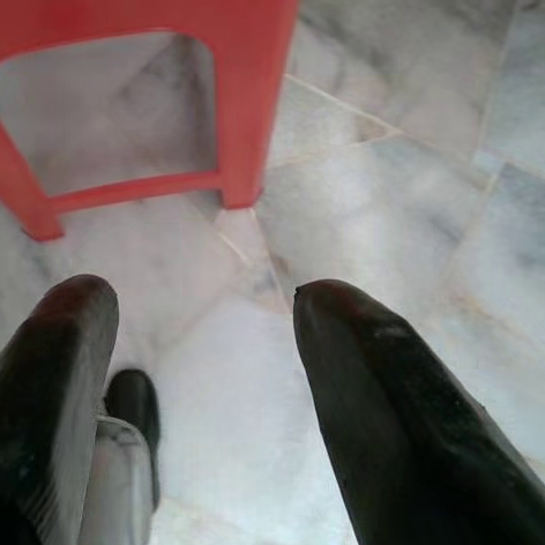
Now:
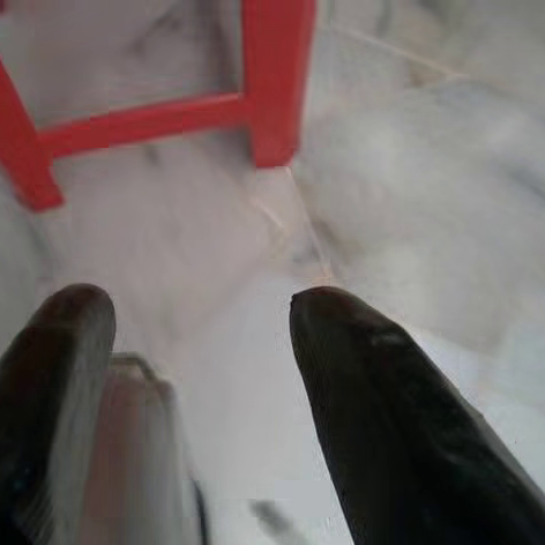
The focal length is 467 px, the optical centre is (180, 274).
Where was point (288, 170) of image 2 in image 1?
[252, 211]
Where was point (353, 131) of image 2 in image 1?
[308, 178]
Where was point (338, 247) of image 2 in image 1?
[291, 277]
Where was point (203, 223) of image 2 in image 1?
[181, 255]
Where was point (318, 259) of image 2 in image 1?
[274, 287]
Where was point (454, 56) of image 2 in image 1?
[394, 114]
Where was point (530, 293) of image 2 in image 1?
[437, 317]
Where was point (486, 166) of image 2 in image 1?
[412, 212]
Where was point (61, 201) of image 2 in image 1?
[61, 233]
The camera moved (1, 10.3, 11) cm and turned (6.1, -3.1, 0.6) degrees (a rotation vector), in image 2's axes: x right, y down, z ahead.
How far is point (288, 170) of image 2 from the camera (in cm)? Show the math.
Match in image 1: (252, 211)
Lens distortion: small
With the camera's turn undone = (252, 211) rotated by (-6.1, 3.1, -0.6) degrees = (277, 260)
Disparity in y = 260 - 170 = 90 px
Pixels from centre = 260 - 274 = -14 px
Depth = (focal length · move down - pixels from centre · move ahead) / disparity = (467 · 10.3 - (-14) · 11) / 90 = (4810.1 - (-154)) / 90 = 4964.1 / 90 = 55.2 cm
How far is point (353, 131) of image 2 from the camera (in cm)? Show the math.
Match in image 1: (308, 178)
Lens distortion: small
With the camera's turn undone = (308, 178) rotated by (-6.1, 3.1, -0.6) degrees = (333, 226)
Disparity in y = 226 - 131 = 95 px
Pixels from centre = 226 - 274 = -48 px
Depth = (focal length · move down - pixels from centre · move ahead) / disparity = (467 · 10.3 - (-48) · 11) / 95 = (4810.1 - (-528)) / 95 = 5338.1 / 95 = 56.2 cm
